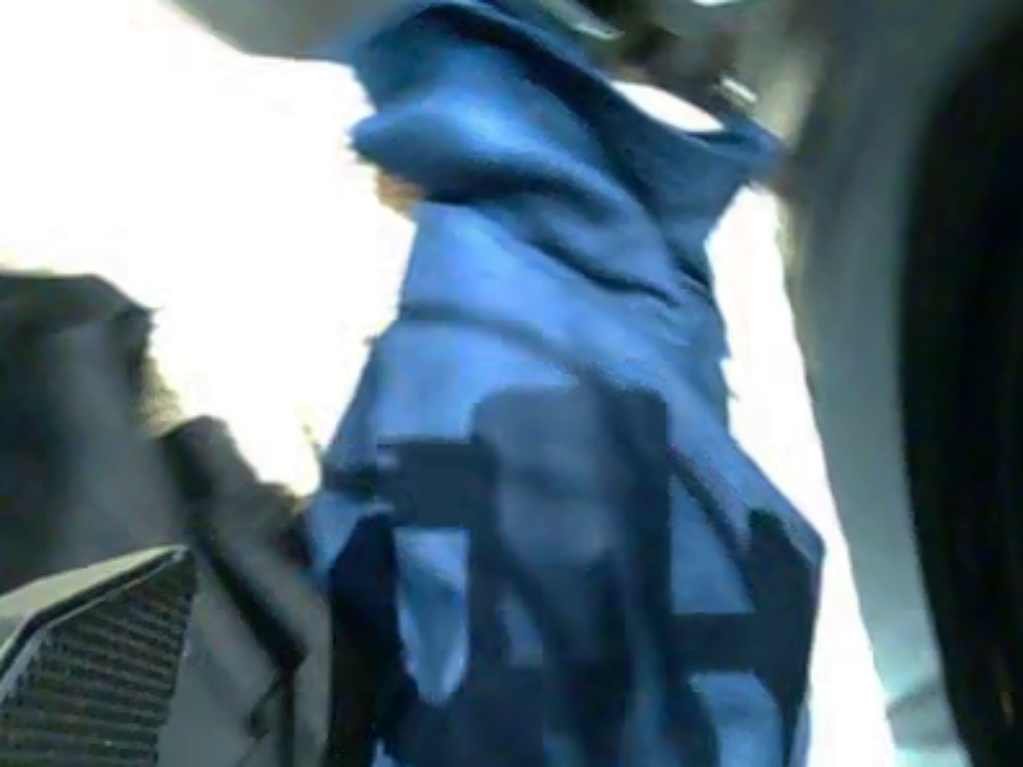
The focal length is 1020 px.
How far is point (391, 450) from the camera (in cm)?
23.2
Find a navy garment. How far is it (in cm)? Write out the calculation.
Location: (585, 577)
Edge pixels: (315, 549), (813, 531)
Size in pixels = √((813 − 315)² + (549 − 531)²) = 498 px
True size ≈ 12.1 cm
Depth = focal length × true size / size in pixels = 1020 × 12.1 / 498 = 24.8 cm
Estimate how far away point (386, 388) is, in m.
0.236
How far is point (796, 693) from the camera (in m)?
0.240
